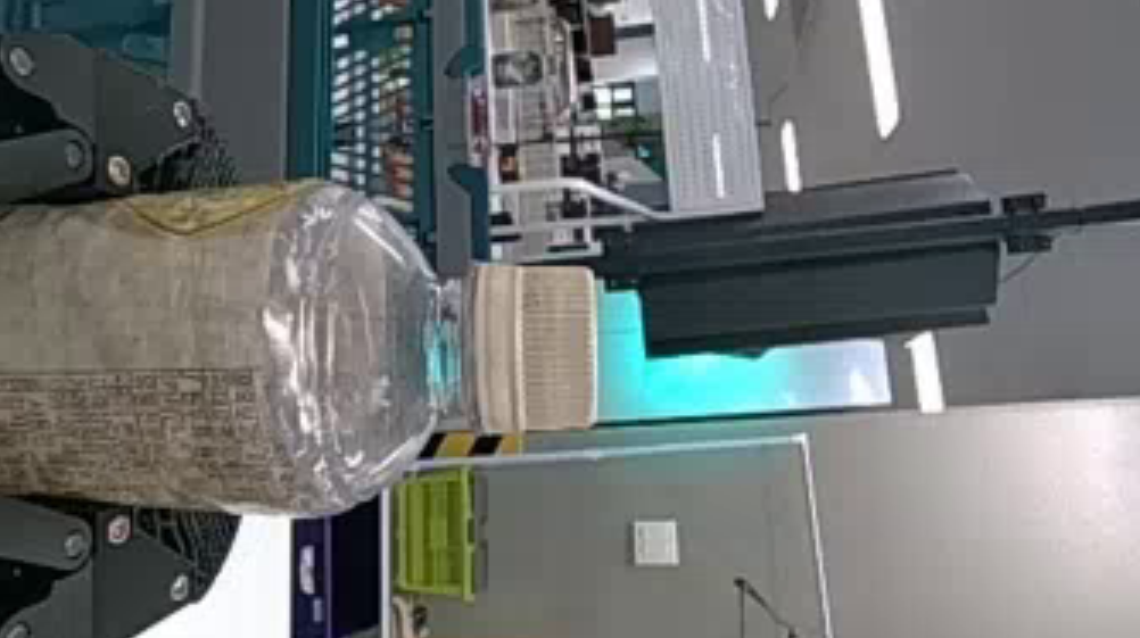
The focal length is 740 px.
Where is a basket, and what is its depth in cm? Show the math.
Pixel: (435, 493)
Opposite edges: (436, 472), (436, 595)
Size in pixels = 595 − 472 = 123 px
Real size ≈ 31.5 cm
Distance from the camera = focal length × real size / size in pixels = 740 × 31.5 / 123 = 189.5 cm
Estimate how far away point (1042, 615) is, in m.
1.923
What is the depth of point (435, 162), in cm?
57.1
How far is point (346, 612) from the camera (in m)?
1.941
